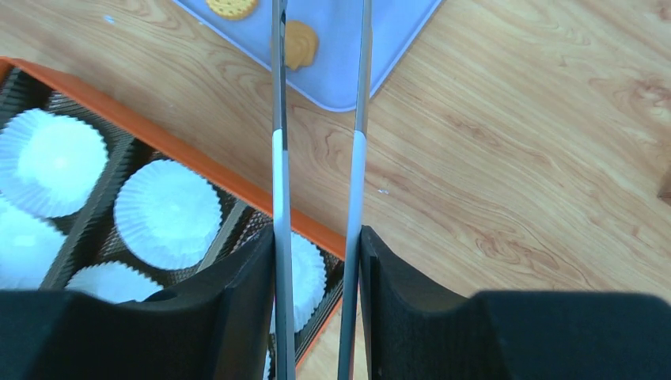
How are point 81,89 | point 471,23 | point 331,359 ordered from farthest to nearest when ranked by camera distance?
point 331,359 → point 471,23 → point 81,89

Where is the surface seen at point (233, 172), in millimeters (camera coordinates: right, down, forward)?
(-89, -14, 307)

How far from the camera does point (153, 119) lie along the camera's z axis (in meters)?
0.31

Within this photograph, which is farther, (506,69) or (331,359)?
(331,359)

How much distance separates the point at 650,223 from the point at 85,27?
54.7 centimetres

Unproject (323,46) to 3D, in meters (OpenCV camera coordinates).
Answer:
(-0.008, -0.125, 0.300)

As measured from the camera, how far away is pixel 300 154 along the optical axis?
311 millimetres

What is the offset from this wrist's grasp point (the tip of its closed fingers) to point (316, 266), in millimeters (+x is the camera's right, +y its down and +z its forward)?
(-8, 49, 148)

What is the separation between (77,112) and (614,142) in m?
0.48

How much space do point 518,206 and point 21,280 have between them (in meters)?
0.46

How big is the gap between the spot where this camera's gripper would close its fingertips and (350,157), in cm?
16.9

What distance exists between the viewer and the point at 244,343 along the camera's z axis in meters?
0.08

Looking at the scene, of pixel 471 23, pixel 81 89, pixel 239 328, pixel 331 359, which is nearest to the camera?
pixel 239 328

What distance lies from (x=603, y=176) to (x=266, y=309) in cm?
33.9

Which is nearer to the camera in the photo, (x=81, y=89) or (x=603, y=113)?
(x=81, y=89)

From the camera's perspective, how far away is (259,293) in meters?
0.10

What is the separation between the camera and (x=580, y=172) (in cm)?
30.9

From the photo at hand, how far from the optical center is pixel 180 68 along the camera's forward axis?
305mm

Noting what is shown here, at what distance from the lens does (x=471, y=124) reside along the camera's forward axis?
1.006 ft

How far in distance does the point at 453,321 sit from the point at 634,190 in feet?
1.24

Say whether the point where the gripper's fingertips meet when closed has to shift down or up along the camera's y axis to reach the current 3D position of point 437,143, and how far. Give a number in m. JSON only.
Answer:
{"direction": "up", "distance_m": 0.060}

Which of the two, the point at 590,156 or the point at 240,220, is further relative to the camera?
the point at 590,156

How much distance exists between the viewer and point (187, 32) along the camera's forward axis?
30.3 cm

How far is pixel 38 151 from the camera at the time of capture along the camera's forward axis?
0.987ft

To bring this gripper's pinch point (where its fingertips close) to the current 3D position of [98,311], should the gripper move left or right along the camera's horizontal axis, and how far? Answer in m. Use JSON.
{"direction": "left", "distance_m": 0.020}

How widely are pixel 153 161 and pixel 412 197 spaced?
0.23m

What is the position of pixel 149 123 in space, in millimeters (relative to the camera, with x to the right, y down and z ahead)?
(-159, -56, 294)
